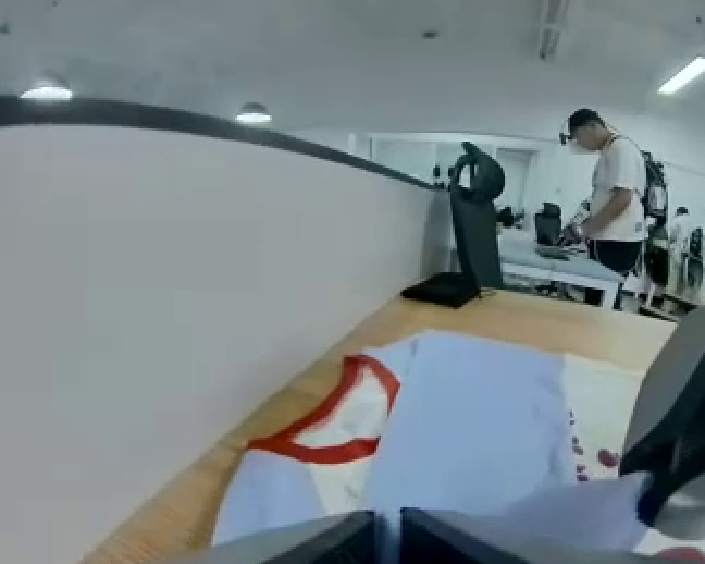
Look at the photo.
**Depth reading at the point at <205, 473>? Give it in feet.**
0.7 ft.

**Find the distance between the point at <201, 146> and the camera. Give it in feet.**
0.7 ft.

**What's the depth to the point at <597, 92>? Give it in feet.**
12.8 ft.

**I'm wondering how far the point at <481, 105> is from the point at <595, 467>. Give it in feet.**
18.6 ft.

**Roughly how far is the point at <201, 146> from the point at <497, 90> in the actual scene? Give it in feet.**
18.6 ft.

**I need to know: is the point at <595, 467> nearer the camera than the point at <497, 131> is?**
Yes.

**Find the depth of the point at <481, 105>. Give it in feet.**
15.5 ft.

